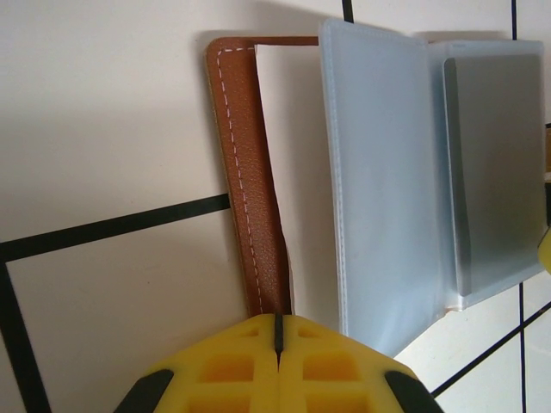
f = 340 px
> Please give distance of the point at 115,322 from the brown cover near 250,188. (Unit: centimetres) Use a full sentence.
The actual distance between the point at 115,322 and the brown cover near 250,188 is close to 4.4 cm.
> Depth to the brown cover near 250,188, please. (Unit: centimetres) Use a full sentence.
The range from the camera to the brown cover near 250,188 is 8.5 cm.
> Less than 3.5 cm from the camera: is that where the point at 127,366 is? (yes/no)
no
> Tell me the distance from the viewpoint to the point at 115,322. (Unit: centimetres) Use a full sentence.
Measured from the camera, the point at 115,322 is 7.7 cm away.
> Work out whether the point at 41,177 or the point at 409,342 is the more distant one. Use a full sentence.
From the camera's viewpoint, the farther of the point at 41,177 and the point at 409,342 is the point at 409,342.
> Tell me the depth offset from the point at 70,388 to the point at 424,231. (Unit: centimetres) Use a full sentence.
Seen from the camera, the point at 424,231 lies further off than the point at 70,388 by about 3.4 cm.
